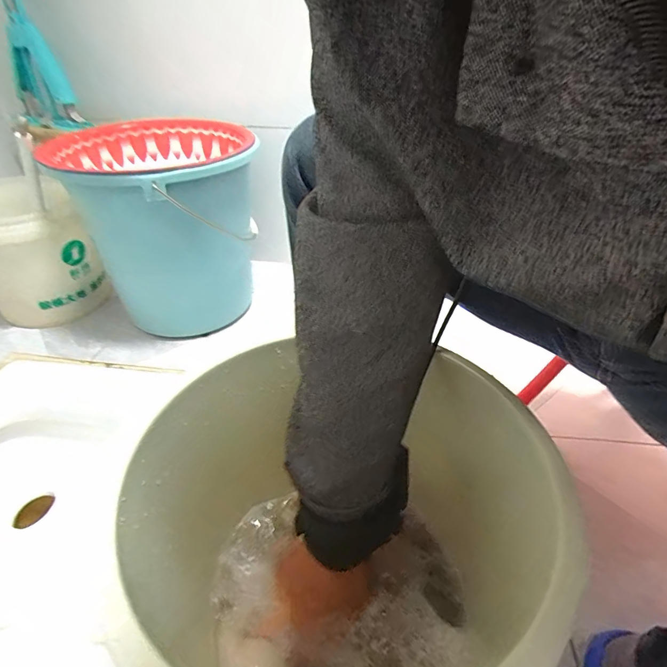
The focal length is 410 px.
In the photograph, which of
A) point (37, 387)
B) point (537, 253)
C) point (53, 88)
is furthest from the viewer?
point (53, 88)

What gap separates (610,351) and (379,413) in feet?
0.729

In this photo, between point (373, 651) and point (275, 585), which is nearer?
point (373, 651)

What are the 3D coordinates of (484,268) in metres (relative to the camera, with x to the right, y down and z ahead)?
(0.078, -0.033, 0.210)

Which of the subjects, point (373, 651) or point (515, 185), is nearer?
point (515, 185)

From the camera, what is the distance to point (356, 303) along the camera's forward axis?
0.821 ft

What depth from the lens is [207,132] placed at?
0.958 m

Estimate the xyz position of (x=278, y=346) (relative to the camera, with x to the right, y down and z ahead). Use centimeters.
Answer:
(-5.6, 1.3, 41.8)

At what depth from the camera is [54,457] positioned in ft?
2.799

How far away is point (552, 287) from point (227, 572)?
43.4 centimetres

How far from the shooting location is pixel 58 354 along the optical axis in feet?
3.043

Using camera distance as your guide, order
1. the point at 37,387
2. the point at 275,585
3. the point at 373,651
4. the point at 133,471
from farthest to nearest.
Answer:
the point at 37,387
the point at 275,585
the point at 373,651
the point at 133,471

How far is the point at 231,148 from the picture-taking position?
921 mm

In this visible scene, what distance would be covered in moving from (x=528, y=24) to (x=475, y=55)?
0.054 ft

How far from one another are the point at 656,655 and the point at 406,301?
363mm

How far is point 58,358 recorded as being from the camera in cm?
92.3

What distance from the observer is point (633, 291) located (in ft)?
0.527

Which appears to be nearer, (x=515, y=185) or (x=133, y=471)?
(x=515, y=185)

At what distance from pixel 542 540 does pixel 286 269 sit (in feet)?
3.084

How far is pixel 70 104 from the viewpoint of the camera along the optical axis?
1039 millimetres

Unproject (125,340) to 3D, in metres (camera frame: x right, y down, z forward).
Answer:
(-0.491, 0.017, 0.968)

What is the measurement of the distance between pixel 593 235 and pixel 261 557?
437 mm

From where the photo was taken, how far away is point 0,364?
35.17 inches
